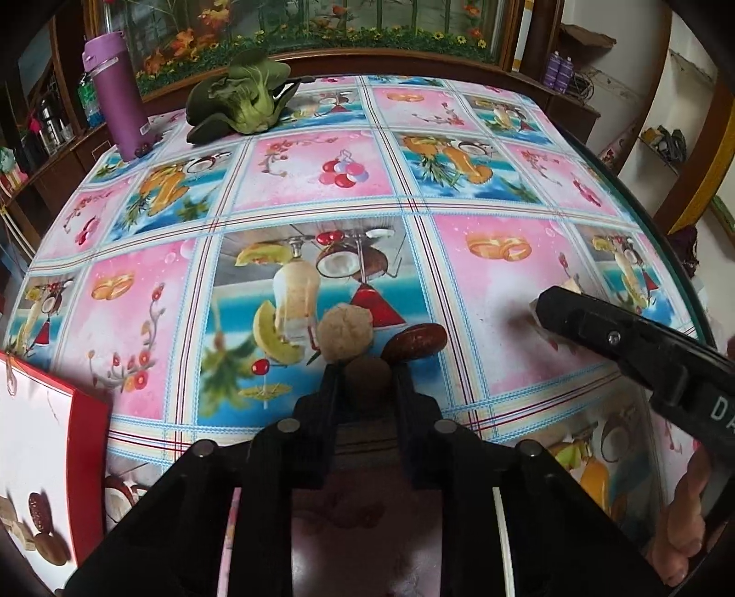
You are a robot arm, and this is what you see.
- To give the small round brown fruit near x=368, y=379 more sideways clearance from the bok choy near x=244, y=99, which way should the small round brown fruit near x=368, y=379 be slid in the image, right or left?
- right
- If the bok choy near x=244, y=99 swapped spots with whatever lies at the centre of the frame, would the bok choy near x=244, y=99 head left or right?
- right
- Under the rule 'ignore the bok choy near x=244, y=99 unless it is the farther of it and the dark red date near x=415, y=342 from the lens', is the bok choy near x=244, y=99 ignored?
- no
